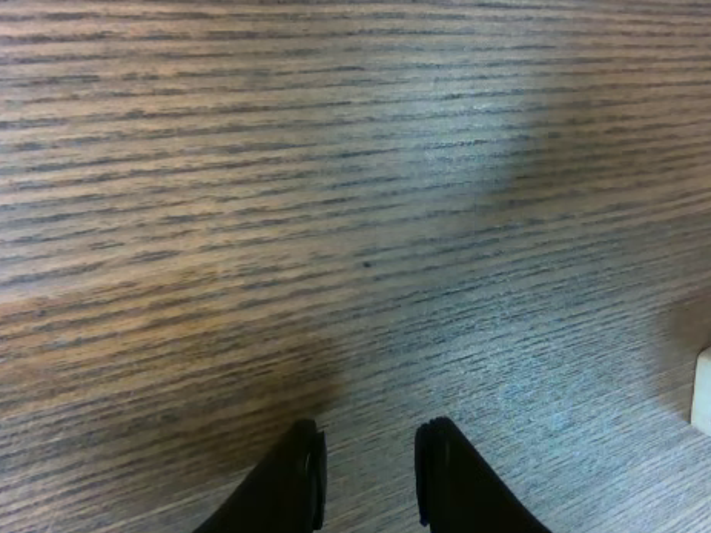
<question>Give me the range from the camera to pixel x=315, y=69.
Options: 30 cm | 56 cm | 9 cm | 16 cm</question>
<answer>9 cm</answer>
<question>Distance of pixel x=332, y=498 from the lens?
Options: 16 cm | 11 cm</question>
<answer>11 cm</answer>
<question>Please report the distance between the lens and pixel x=515, y=263.
Options: 19 cm | 7 cm | 12 cm | 30 cm</question>
<answer>12 cm</answer>
<question>Could you tell me how far apart pixel x=332, y=498 and pixel x=16, y=54 really are?
Options: 14 cm | 10 cm</question>
<answer>10 cm</answer>
<question>From the camera's point of view, which is nearer: pixel x=525, y=252 or pixel x=630, y=475?
Options: pixel x=630, y=475 | pixel x=525, y=252</question>
<answer>pixel x=525, y=252</answer>
